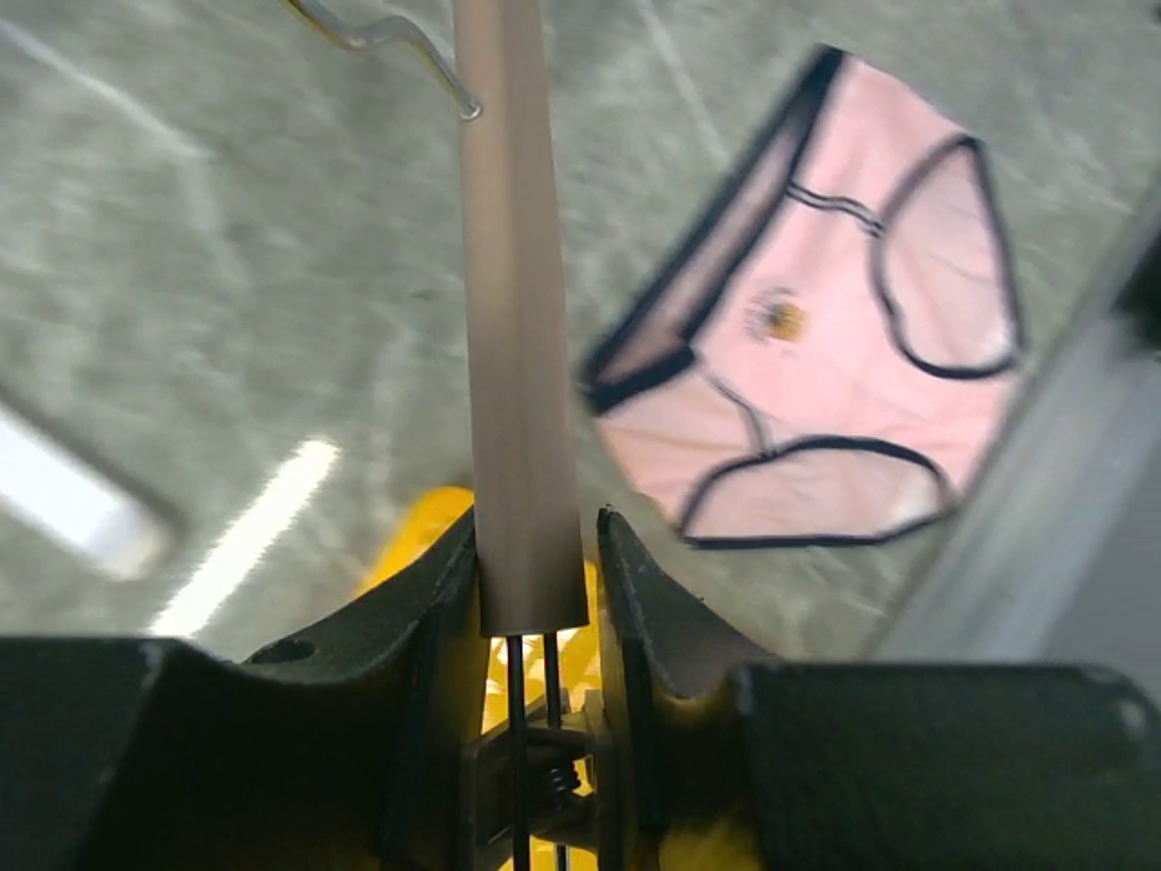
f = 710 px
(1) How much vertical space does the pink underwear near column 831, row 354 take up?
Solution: 36 mm.
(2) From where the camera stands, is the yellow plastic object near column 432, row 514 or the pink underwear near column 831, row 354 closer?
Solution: The yellow plastic object.
